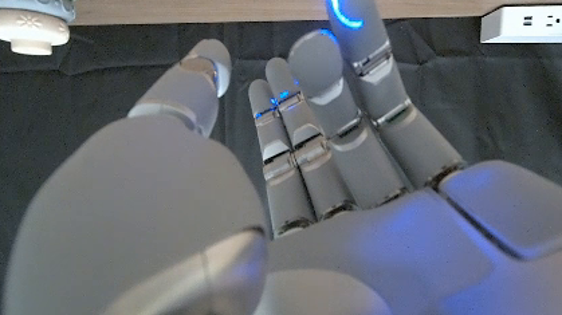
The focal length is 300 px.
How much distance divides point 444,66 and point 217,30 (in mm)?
450

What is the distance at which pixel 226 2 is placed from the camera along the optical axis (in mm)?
466

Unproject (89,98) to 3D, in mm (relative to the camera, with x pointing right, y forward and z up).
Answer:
(-433, 703, 126)

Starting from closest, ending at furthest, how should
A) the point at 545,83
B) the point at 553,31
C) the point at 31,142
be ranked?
1. the point at 553,31
2. the point at 545,83
3. the point at 31,142

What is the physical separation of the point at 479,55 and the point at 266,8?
39.8 cm

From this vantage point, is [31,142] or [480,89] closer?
[480,89]

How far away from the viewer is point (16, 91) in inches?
29.51

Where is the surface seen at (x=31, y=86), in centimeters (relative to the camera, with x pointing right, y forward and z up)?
(-58.4, 73.5, 15.7)

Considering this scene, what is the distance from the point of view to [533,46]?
49.9 cm

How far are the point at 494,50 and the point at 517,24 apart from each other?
7.4 cm

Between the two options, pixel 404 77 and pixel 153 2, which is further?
pixel 404 77

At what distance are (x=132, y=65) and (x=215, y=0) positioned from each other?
11.72 inches

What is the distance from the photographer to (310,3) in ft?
1.52

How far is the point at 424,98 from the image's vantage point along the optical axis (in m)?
0.55

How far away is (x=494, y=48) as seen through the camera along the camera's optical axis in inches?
20.19

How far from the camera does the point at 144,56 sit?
2.130ft

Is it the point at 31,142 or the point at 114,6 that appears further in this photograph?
the point at 31,142

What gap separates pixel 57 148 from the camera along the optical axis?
75.7 centimetres

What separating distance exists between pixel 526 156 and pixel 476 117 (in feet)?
0.38

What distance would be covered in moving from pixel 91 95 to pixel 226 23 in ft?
1.16

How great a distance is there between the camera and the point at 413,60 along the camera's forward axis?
53.9cm

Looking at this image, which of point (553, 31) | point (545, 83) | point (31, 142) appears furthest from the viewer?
point (31, 142)

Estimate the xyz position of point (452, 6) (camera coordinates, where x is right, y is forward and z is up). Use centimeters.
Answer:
(28.2, 45.6, 22.8)
